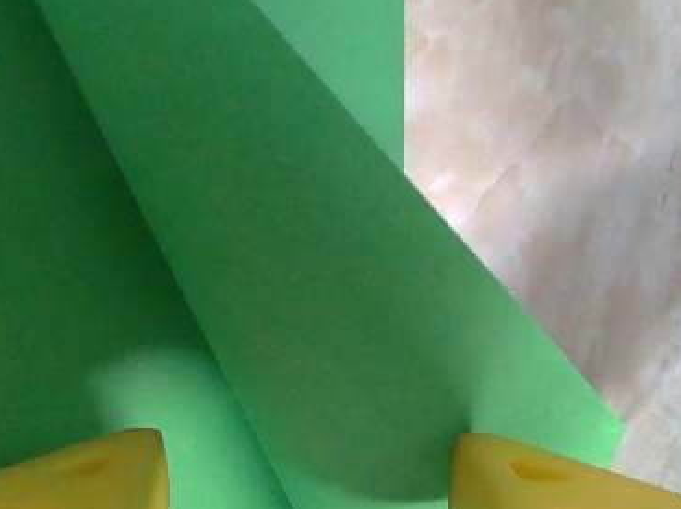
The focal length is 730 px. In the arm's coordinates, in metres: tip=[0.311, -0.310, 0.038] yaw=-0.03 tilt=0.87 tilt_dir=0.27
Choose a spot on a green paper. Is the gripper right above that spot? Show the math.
Green paper: at (366, 343)
Where the gripper would land: (299, 463)
Error right in the picture ≈ 0.001 m
Error up in the picture ≈ 0.019 m
Picture right, in the arm's axes = (cos(yaw), sin(yaw)) = (cos(-0.03), sin(-0.03)) = (1.000, -0.030)
Picture up, in the arm's axes = (-sin(yaw), cos(yaw)) = (0.030, 1.000)
Move = error right * picture right + error up * picture up = 0.001 * (1.000, -0.030) + 0.019 * (0.030, 1.000) = (0.002, 0.019) m
New position = tip + move = (0.311, -0.310) + (0.002, 0.019) = (0.313, -0.291) m
Length of the move = sqrt(0.002^2 + 0.019^2) = 0.019 m
Lined up (within 0.02 m)? 0.019 < 0.02, so yes
